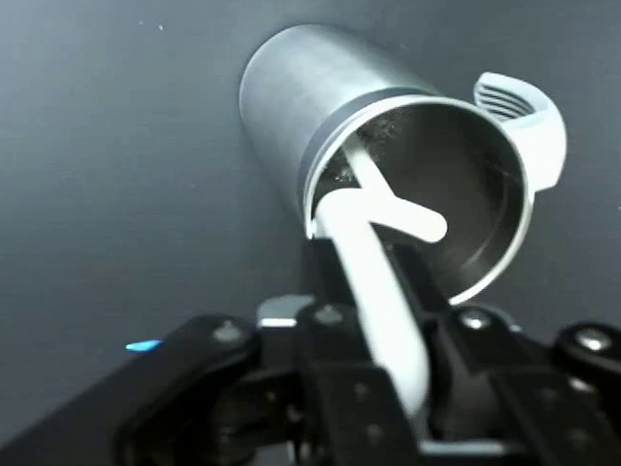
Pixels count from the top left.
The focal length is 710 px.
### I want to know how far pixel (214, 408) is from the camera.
around 0.116 m

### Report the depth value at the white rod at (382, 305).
around 0.141 m

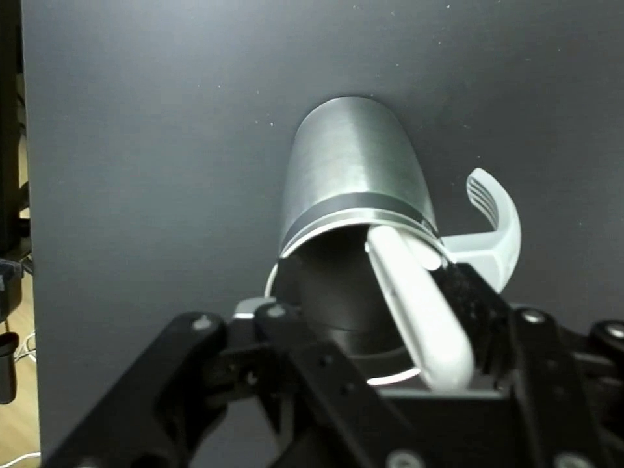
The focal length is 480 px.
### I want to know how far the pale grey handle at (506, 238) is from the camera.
around 0.216 m

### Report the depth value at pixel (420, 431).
around 0.086 m

